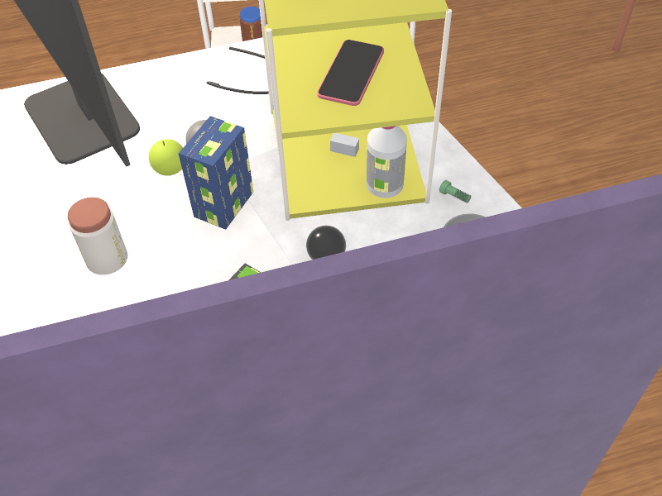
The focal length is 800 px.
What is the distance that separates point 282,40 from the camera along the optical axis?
1385 millimetres

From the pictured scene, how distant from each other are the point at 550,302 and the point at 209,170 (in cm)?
67.5

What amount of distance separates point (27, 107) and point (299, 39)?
59.0cm

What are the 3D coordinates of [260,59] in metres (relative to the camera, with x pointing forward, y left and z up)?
(1.679, 0.149, 0.397)

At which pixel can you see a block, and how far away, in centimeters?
(344, 145), 146.8 centimeters

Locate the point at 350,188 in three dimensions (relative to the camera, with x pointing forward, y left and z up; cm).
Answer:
(143.5, -3.5, 10.6)

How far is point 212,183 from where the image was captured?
1310mm

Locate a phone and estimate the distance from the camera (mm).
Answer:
[351, 73], 1316 mm

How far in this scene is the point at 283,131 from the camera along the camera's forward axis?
1.249m

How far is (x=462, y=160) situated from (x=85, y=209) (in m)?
0.680

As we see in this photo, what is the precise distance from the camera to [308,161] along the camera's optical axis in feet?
4.851

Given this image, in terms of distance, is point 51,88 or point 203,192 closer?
point 203,192

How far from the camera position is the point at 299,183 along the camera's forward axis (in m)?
1.445

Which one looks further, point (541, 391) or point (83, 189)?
point (83, 189)

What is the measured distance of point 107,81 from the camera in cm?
163.2

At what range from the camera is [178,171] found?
4.798ft

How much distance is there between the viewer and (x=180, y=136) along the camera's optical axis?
154.3cm

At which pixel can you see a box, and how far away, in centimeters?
(217,171), 128.9 centimeters

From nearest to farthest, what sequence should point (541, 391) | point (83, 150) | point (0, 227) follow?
point (541, 391), point (0, 227), point (83, 150)

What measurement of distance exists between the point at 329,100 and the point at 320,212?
0.214 meters

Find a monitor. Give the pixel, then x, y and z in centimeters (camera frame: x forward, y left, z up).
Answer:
(84, 75), at (128.2, 39.5, 27.7)
